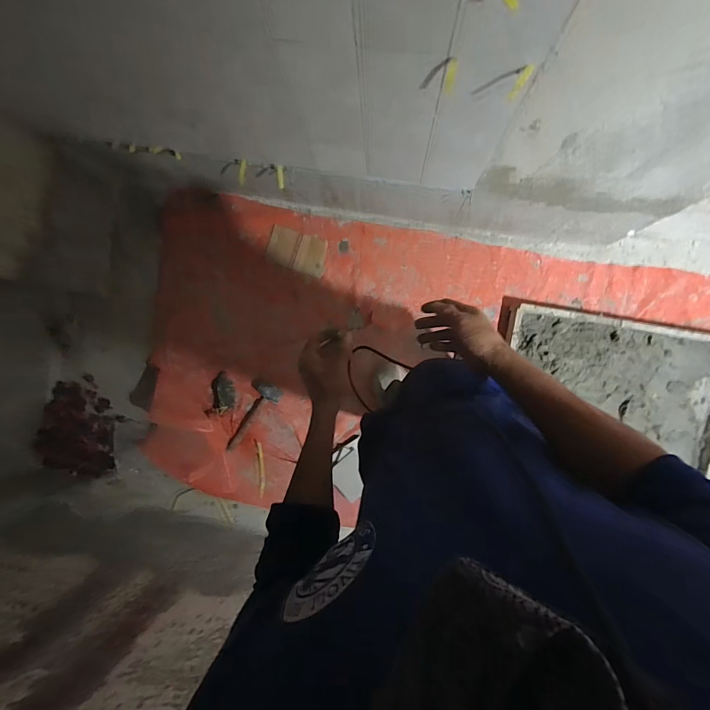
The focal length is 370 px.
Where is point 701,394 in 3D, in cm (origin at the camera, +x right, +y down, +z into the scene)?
(126.6, 14.2, 134.6)

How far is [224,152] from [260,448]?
1066 mm

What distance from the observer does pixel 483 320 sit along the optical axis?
0.49 m

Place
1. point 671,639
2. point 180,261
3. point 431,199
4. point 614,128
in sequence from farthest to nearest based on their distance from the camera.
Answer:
1. point 180,261
2. point 431,199
3. point 614,128
4. point 671,639

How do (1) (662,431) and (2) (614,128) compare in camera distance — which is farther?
(1) (662,431)

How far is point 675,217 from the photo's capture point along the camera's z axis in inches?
51.72

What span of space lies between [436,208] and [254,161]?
0.60 metres

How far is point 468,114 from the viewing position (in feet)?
2.38

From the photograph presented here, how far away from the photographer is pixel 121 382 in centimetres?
157.2

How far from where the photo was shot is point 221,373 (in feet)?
4.80

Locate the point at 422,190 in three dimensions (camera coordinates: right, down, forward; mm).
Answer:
(208, -504, 1133)

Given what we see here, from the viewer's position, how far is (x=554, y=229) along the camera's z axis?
1271 millimetres

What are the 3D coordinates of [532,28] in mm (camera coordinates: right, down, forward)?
(249, -460, 519)

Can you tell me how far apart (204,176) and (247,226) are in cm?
23.0

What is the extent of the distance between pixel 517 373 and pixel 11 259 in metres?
1.74

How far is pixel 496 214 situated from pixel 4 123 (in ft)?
5.25

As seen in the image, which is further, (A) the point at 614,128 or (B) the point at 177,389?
(B) the point at 177,389

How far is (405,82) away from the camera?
677mm

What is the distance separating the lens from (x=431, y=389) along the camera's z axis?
0.56 meters

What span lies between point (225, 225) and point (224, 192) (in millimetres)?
124

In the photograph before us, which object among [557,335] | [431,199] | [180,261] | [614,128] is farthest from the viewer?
[180,261]

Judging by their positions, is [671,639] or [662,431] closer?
[671,639]

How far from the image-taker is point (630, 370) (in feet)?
4.42
